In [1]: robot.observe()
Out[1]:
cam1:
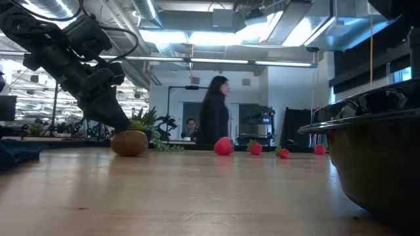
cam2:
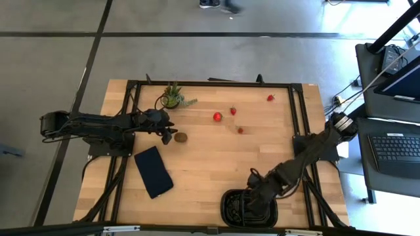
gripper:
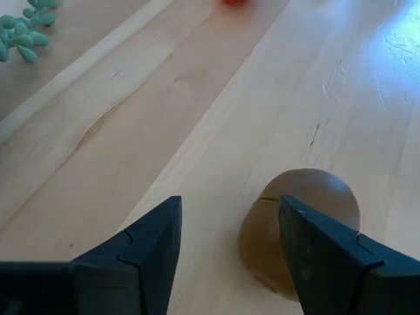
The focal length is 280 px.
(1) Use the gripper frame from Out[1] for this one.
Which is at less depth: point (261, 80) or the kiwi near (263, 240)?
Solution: kiwi near (263, 240)
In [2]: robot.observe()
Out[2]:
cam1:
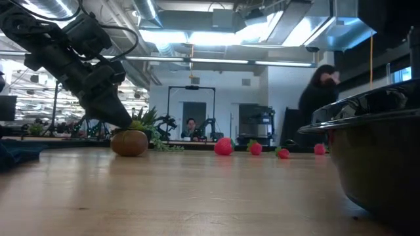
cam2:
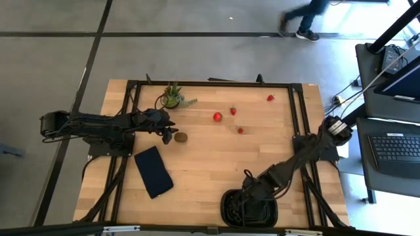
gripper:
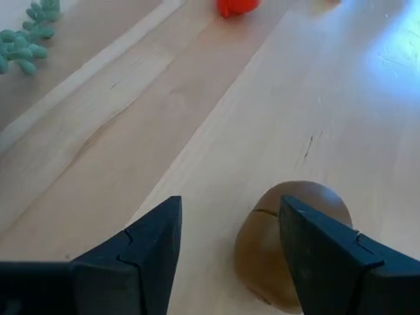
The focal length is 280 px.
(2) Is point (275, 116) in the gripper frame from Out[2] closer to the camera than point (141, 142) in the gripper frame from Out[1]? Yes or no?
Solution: no
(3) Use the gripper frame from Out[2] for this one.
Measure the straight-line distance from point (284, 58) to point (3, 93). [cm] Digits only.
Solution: 21.8
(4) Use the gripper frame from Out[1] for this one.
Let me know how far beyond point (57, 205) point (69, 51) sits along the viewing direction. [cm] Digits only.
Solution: 4.7
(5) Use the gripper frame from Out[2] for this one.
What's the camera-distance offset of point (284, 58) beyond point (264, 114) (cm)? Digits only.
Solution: 4.0
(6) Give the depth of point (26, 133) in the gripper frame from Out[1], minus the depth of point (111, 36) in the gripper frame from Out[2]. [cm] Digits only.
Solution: -5.9
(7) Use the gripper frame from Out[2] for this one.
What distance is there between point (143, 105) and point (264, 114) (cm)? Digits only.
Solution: 9.0
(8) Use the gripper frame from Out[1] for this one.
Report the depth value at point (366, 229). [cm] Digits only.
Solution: 18.3
